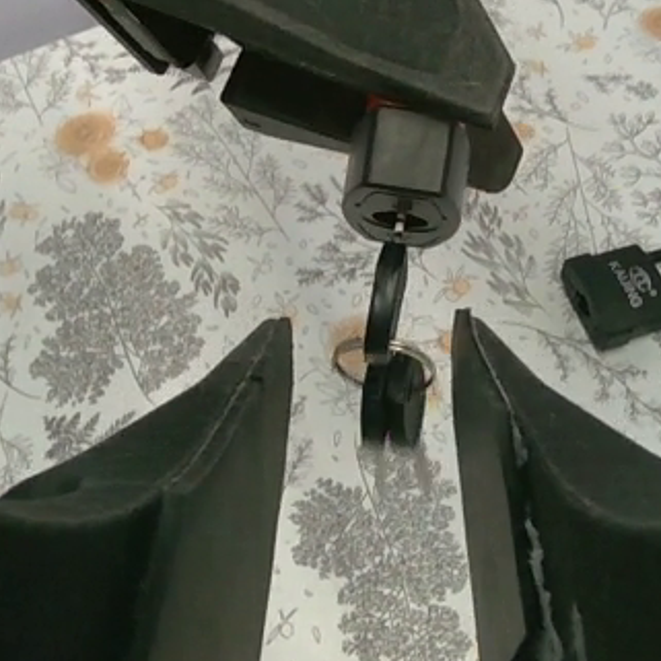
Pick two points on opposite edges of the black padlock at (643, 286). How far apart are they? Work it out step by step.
Real size ≈ 5.4 cm
Opposite edges: (630, 245), (658, 331)
Size in the image = √((658 − 630)² + (331 − 245)²) = 90 px
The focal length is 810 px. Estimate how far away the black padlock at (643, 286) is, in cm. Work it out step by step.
Distance from the camera = focal length × real size ÷ size in the image = 810 × 5.4 ÷ 90 = 48.6 cm
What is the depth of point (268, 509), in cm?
11.8
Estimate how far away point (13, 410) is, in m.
0.47
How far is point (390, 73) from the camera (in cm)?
14.4
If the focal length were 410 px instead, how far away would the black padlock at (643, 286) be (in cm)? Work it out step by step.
Distance from the camera = focal length × real size ÷ size in the image = 410 × 5.4 ÷ 90 = 24.6 cm
